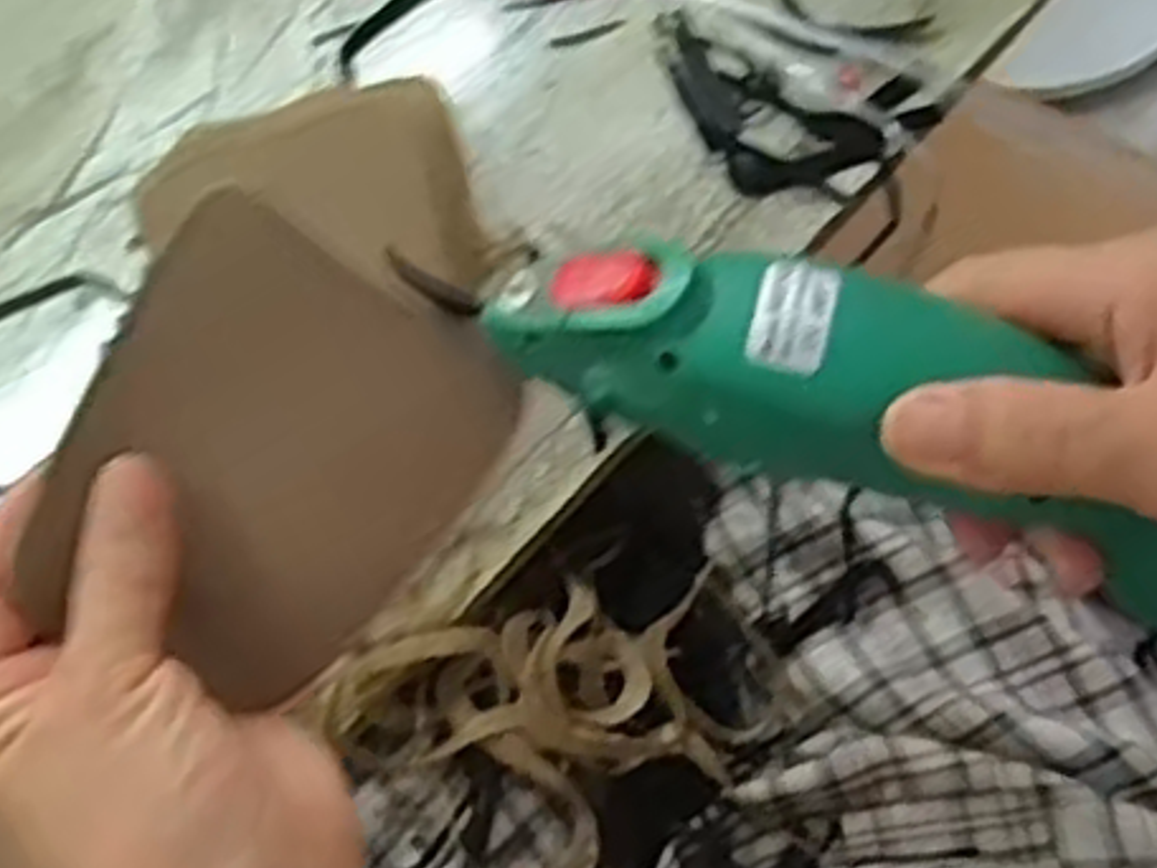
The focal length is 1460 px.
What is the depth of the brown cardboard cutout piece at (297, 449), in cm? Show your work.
Edges: (285, 216), (38, 643)
Physical size ≈ 11.4 cm
Size in pixels = √((285 − 38)² + (643 − 216)²) = 493 px
Depth = focal length × physical size ÷ size in pixels = 1460 × 11.4 ÷ 493 = 33.8 cm
